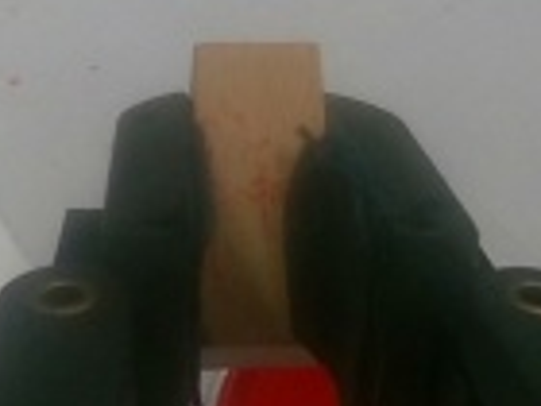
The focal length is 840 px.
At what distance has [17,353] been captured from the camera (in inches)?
2.53

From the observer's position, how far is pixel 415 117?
11.76 inches

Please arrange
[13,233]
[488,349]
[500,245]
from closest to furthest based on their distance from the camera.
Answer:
[488,349] < [13,233] < [500,245]

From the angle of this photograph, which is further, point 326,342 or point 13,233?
point 13,233

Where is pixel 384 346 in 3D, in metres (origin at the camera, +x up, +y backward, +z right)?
(-0.013, -0.080, 0.010)

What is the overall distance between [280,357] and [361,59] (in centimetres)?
22.7

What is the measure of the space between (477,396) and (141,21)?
0.828 feet

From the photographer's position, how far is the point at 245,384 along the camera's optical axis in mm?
219

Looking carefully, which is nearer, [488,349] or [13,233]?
[488,349]

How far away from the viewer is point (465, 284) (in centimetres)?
7.7

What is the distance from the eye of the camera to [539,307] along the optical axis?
7.4 centimetres

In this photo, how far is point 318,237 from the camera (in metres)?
0.093

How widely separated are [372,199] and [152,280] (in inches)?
0.95

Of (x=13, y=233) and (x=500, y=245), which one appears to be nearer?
(x=13, y=233)

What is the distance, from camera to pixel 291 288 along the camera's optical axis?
0.312 ft

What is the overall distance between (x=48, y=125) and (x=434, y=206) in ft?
0.667

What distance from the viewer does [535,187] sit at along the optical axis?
0.956ft

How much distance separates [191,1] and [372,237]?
0.244 m

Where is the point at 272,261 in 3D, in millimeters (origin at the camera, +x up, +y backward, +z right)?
(-6, -96, 0)

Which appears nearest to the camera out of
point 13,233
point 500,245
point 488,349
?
point 488,349

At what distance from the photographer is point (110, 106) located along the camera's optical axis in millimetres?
276

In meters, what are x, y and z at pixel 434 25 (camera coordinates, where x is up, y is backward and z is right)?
(0.069, -0.327, 0.062)

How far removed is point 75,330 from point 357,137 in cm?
4.3
